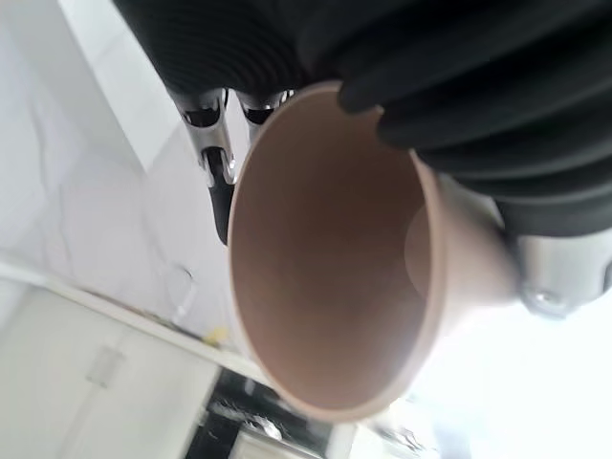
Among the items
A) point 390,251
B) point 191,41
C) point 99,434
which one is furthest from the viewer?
point 99,434

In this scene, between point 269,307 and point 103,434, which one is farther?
point 103,434

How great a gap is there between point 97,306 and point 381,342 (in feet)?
4.811

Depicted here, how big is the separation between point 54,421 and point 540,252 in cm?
160.9

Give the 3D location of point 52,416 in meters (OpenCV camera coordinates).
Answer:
(-0.982, 0.651, 1.120)

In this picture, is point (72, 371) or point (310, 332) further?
point (72, 371)

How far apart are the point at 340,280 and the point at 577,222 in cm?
8.7

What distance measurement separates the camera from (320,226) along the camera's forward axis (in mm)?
131

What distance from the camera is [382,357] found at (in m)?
0.106

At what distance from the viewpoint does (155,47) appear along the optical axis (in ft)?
0.249

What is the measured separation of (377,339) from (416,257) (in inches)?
1.74

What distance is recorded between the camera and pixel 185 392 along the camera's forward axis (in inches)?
49.11

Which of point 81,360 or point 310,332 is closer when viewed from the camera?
point 310,332

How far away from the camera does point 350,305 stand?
0.419 feet

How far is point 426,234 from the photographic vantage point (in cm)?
13.2

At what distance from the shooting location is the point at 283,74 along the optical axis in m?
0.080

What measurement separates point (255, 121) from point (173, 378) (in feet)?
4.586

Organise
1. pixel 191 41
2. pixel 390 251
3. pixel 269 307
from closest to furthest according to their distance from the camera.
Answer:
pixel 191 41, pixel 269 307, pixel 390 251

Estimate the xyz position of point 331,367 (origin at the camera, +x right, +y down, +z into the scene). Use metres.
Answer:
(0.007, 0.042, 0.102)

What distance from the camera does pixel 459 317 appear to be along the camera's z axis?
0.206 feet

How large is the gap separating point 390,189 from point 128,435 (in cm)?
149.1

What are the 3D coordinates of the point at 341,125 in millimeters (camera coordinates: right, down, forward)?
(10, -39, 95)

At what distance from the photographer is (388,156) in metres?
0.114
